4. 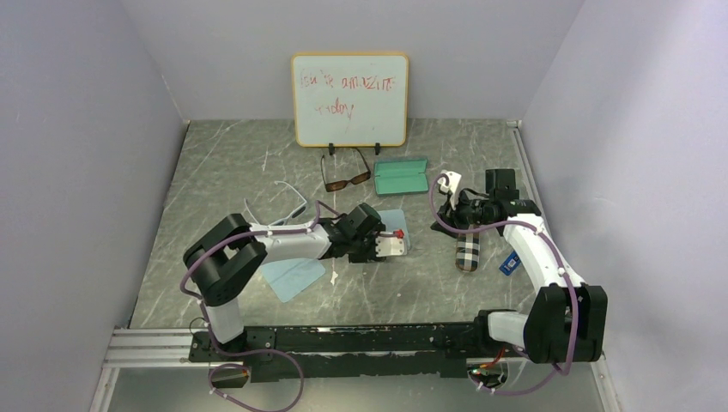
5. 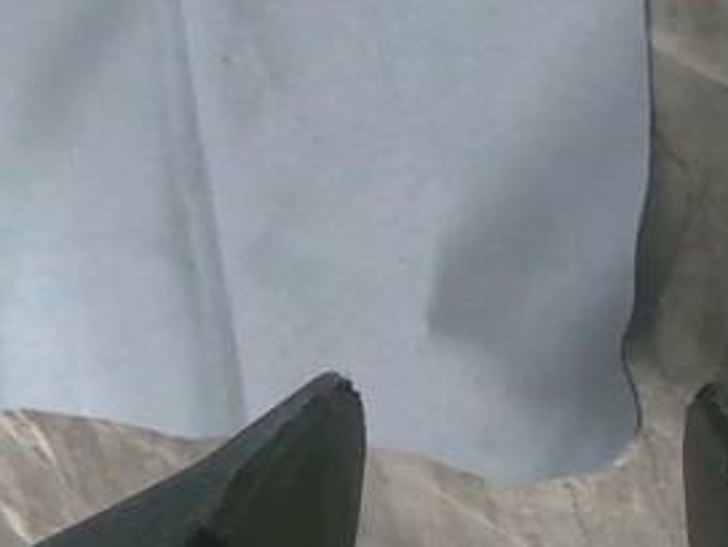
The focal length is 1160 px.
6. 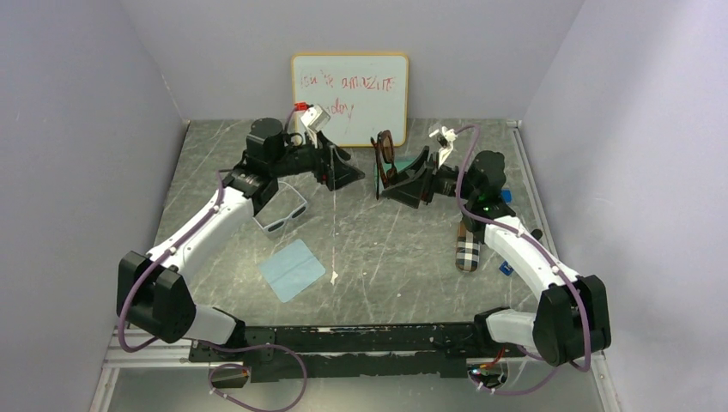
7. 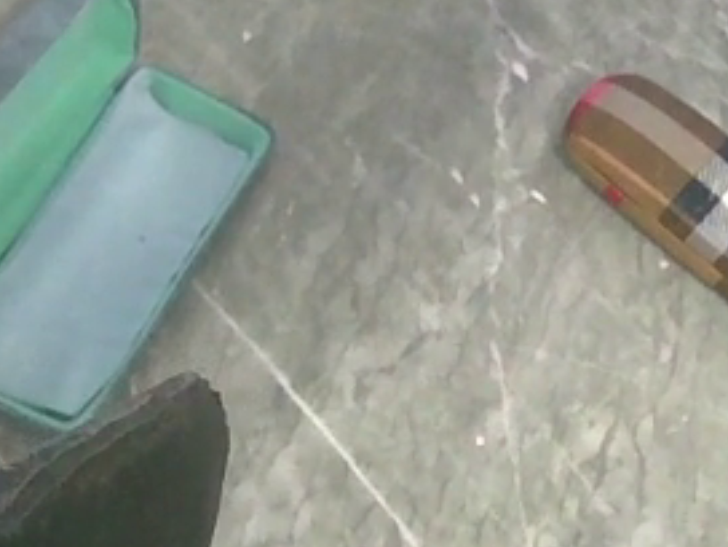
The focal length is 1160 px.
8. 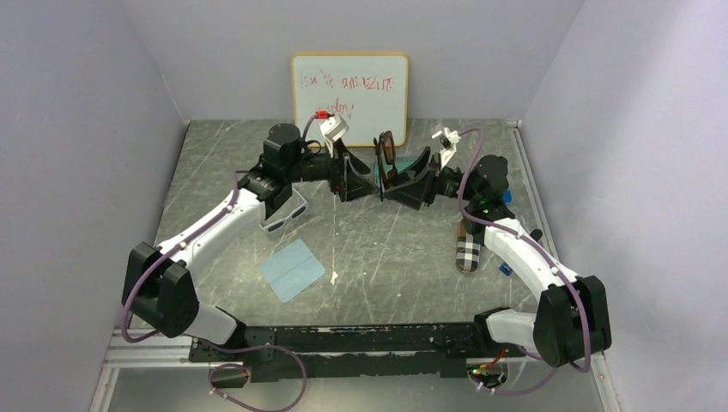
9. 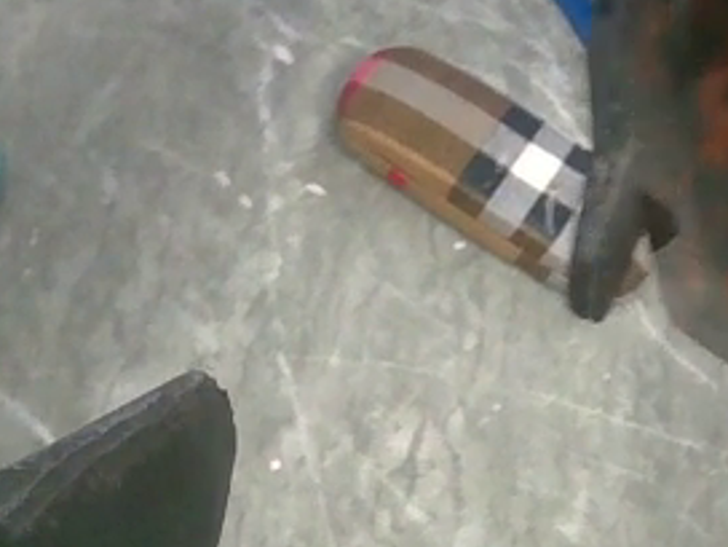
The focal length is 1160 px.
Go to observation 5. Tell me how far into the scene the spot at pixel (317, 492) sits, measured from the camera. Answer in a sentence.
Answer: From the lens, the spot at pixel (317, 492) is about 4.9 inches away.
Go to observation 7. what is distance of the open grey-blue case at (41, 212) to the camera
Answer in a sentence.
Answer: In camera coordinates, the open grey-blue case at (41, 212) has a depth of 18.4 inches.
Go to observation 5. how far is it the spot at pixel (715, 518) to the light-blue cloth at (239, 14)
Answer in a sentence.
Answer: As the crow flies, the spot at pixel (715, 518) to the light-blue cloth at (239, 14) is 3.7 inches.
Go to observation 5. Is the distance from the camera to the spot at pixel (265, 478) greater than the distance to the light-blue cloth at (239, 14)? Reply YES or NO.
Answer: NO
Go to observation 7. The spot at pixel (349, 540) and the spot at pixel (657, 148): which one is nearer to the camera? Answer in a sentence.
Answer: Of the spot at pixel (349, 540) and the spot at pixel (657, 148), nearest the camera position is the spot at pixel (349, 540).
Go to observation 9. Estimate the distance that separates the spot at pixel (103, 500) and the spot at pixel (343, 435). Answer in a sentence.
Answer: The Euclidean distance from the spot at pixel (103, 500) to the spot at pixel (343, 435) measures 13.8 inches.
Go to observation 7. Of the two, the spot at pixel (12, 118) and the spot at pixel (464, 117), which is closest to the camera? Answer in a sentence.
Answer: Of the two, the spot at pixel (12, 118) and the spot at pixel (464, 117), the one nearest the camera is the spot at pixel (12, 118).
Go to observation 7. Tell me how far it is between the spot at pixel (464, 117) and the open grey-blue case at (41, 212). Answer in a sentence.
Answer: In the real scene, the spot at pixel (464, 117) and the open grey-blue case at (41, 212) are separated by 7.8 inches, point to point.
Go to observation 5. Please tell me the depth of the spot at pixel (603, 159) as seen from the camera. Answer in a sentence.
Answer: Measured from the camera, the spot at pixel (603, 159) is 5.6 inches away.
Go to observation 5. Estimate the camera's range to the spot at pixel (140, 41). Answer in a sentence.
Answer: The camera's distance to the spot at pixel (140, 41) comes out to 6.8 inches.
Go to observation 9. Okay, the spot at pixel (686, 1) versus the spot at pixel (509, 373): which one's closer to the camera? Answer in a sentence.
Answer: The spot at pixel (686, 1) and the spot at pixel (509, 373) differ in depth, and the closer of them is the spot at pixel (686, 1).
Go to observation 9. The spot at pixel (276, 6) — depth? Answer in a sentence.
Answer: The depth of the spot at pixel (276, 6) is 22.4 inches.
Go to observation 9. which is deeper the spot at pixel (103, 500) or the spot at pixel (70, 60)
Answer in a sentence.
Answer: Measured from the camera, the farther of the spot at pixel (103, 500) and the spot at pixel (70, 60) is the spot at pixel (70, 60).
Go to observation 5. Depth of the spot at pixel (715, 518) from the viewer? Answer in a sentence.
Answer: The spot at pixel (715, 518) appears at a camera distance of 4.4 inches.
